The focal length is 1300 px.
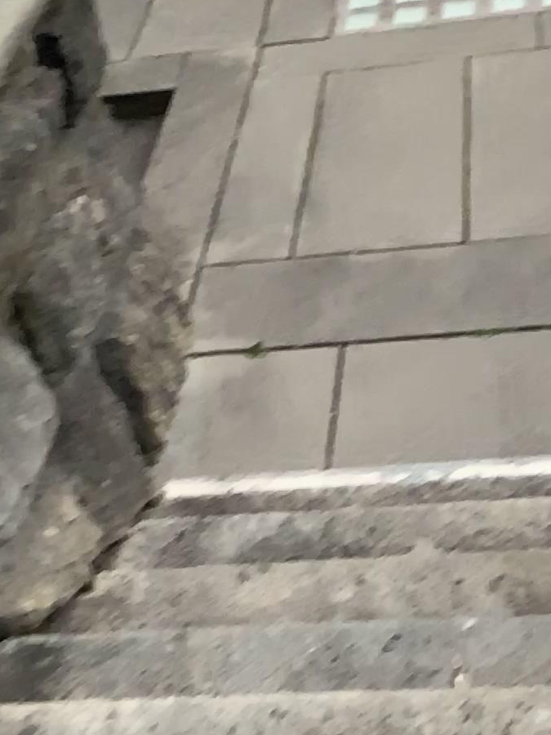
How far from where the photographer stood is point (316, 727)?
2.76 m

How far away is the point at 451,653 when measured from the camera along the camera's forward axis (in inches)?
118

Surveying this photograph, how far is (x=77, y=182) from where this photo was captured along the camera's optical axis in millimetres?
3943

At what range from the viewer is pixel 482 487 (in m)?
4.09

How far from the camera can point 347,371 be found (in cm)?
486

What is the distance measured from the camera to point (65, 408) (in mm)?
3809

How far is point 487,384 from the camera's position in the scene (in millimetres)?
4630

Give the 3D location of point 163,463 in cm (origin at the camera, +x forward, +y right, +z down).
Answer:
(449, -38, 33)

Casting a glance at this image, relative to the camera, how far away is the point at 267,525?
404 centimetres

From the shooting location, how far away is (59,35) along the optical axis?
157 inches
